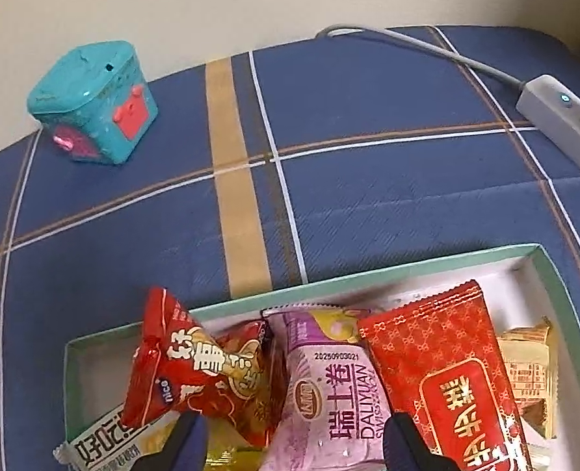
Taking 9.7 centimeters as the threshold, is the tray at pixel (566, 312) beyond it from the camera? Return a boolean.
True

What distance is there between the tray at pixel (566, 312) and the spot at (393, 188)?
Best guess: 13.8 centimeters.

Which one is farther, camera-wise: the spot at (53, 26) or the spot at (535, 217)?
It's the spot at (53, 26).

Is distance camera to the spot at (393, 188) smaller than 60 centimeters? Return a boolean.
True

What depth would a depth sensor at the camera report for the spot at (74, 60)?
Somewhere near 26.8 centimeters.

How far into the scene is the spot at (238, 12), counting from the camera?
Somewhere near 34.0 centimeters.

At what distance from the camera does the spot at (60, 121) appear?
Looks like 26.3 centimeters.

What depth would a depth sensor at the camera report for the spot at (538, 97)?
Roughly 27.8 centimeters from the viewpoint.

